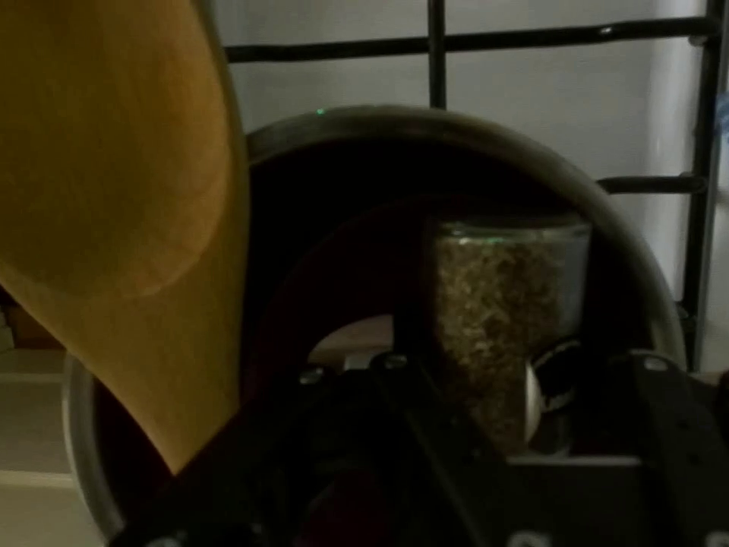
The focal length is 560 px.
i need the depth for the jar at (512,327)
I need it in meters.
About 0.125 meters.
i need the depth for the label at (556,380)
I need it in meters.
About 0.119 meters.
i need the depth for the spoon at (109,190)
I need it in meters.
About 0.138 meters.
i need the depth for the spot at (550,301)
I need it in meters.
About 0.126 meters.
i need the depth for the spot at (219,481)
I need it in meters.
About 0.089 meters.
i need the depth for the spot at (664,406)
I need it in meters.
About 0.100 meters.
